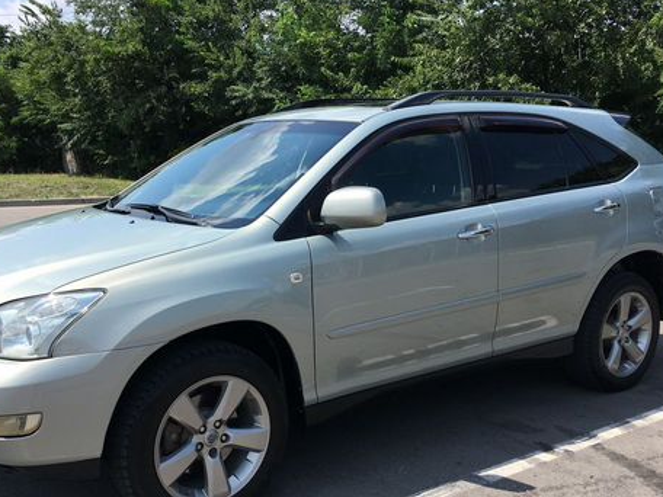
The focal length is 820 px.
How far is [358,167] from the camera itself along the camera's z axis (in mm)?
3936

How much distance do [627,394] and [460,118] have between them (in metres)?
2.10

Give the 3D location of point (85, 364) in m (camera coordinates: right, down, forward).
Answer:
(-0.91, 0.43, 3.00)

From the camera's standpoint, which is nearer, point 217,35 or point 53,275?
point 53,275

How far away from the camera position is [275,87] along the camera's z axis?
2495 cm

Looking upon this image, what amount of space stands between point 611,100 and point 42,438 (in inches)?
829

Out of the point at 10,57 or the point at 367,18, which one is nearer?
the point at 367,18

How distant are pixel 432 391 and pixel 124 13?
24684mm

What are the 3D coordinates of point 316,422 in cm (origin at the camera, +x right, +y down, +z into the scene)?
(-7, 79, 369)

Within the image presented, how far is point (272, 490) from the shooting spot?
3.72 meters

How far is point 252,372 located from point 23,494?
1256mm

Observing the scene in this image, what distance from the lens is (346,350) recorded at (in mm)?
3716

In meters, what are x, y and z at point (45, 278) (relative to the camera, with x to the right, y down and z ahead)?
(-1.11, 0.12, 3.15)

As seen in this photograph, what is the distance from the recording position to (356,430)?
4487 millimetres

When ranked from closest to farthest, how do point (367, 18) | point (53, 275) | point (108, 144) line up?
point (53, 275) → point (367, 18) → point (108, 144)

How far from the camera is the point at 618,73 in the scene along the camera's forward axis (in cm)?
1979

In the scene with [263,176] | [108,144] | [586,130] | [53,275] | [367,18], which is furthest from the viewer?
[108,144]

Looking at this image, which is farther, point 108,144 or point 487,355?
point 108,144

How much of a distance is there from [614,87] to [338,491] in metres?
18.8

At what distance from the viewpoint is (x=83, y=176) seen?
91.9ft

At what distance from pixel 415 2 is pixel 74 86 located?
1195 cm

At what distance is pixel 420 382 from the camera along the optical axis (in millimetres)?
4089

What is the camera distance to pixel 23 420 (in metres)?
2.94
